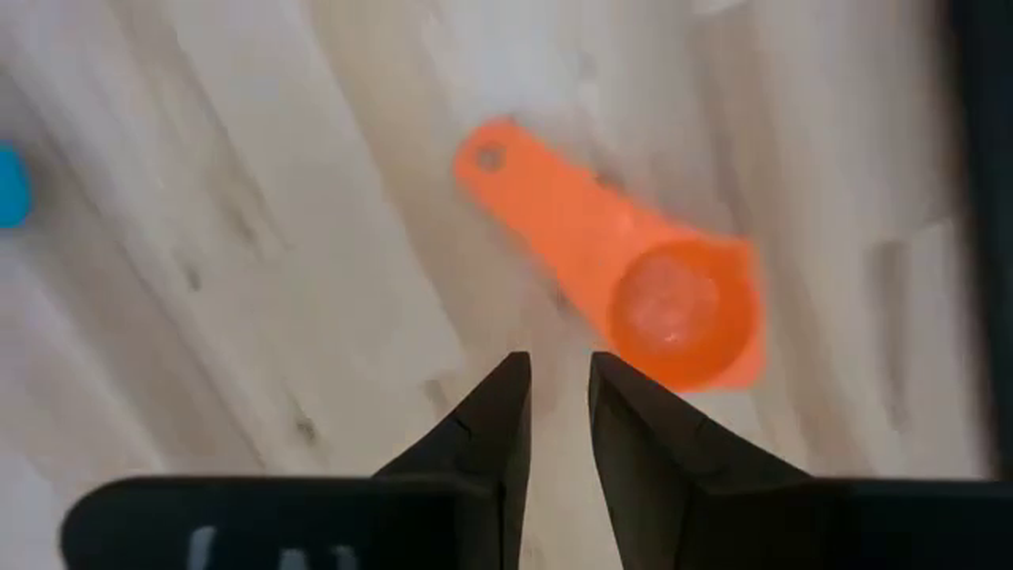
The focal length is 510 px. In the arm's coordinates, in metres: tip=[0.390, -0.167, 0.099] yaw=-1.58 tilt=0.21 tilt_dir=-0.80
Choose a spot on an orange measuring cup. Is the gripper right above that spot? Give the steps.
Orange measuring cup: pixel (635, 260)
Where the gripper would land: (501, 279)
Error right in the picture ≈ 0.047 m
Error up in the picture ≈ 0.010 m
Picture right, in the arm's axes = (cos(yaw), sin(yaw)) = (cos(-1.58), sin(-1.58)) = (-0.009, -1.000)
Picture up, in the arm's axes = (-sin(yaw), cos(yaw)) = (1.000, -0.009)
Move = error right × picture right + error up × picture up = 0.047 × (-0.009, -1.000) + 0.010 × (1.000, -0.009) = (0.010, -0.047) m
Target = tip + move = (0.390, -0.167) + (0.010, -0.047) = (0.400, -0.214) m
Length of the move = √(0.010² + (-0.047)²) = 0.048 m
Lined up (within 0.02 m)? 0.048 ≥ 0.02, so no
